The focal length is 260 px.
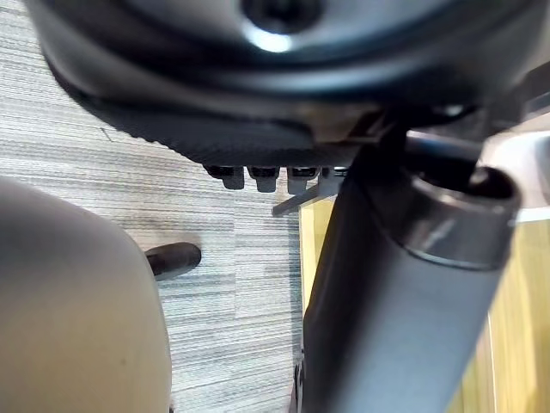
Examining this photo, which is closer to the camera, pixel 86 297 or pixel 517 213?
pixel 517 213

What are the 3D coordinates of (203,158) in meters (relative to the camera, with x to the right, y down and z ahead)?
(-0.023, -0.017, 0.070)

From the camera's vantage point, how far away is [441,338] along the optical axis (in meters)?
0.041

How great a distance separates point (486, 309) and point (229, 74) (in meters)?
0.055

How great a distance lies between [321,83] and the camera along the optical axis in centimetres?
4.3

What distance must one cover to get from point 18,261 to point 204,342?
48.1 centimetres

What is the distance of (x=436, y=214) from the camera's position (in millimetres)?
39

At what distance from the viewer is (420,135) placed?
4.6 centimetres

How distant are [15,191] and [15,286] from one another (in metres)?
0.075

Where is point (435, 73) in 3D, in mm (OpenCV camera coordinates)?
(23, -23, 40)

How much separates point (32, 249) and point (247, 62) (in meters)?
0.144

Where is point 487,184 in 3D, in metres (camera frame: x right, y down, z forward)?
(0.035, -0.006, 0.044)

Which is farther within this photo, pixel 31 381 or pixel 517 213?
pixel 31 381

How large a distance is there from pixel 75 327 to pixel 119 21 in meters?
0.110

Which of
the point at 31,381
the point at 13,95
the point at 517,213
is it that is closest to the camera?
the point at 517,213

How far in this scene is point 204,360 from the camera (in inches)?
20.61

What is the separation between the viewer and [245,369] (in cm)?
55.4

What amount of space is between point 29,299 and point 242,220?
0.496 m

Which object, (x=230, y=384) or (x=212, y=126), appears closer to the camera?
(x=212, y=126)

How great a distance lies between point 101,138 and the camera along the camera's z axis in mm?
482

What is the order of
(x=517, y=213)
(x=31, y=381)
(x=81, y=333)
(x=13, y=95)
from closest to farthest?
(x=517, y=213) → (x=31, y=381) → (x=81, y=333) → (x=13, y=95)

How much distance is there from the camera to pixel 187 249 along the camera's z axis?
511mm

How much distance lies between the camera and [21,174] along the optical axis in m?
0.427
